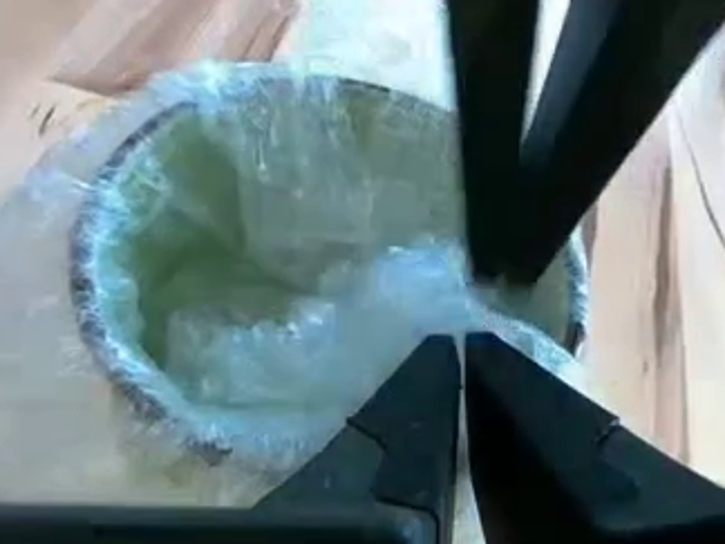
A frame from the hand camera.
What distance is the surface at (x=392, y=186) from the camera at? About 16.0 cm from the camera.
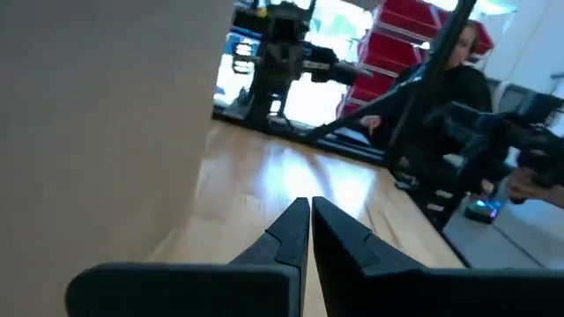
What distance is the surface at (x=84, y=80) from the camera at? About 13.3 cm from the camera.
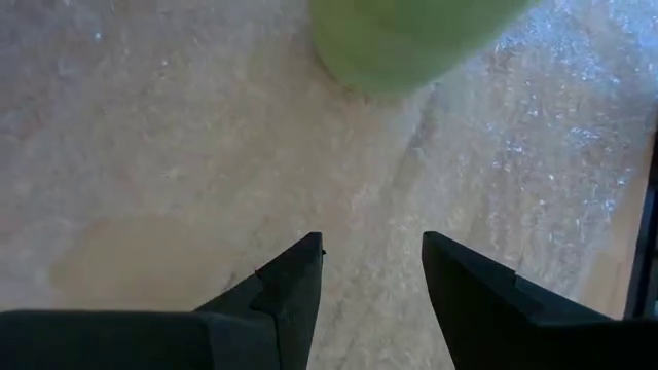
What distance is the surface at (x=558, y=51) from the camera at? About 20.7 cm from the camera.
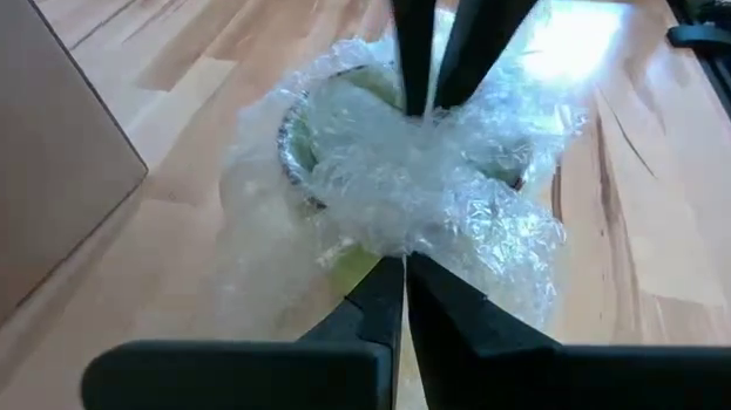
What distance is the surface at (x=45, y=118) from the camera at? About 18.9 cm from the camera.
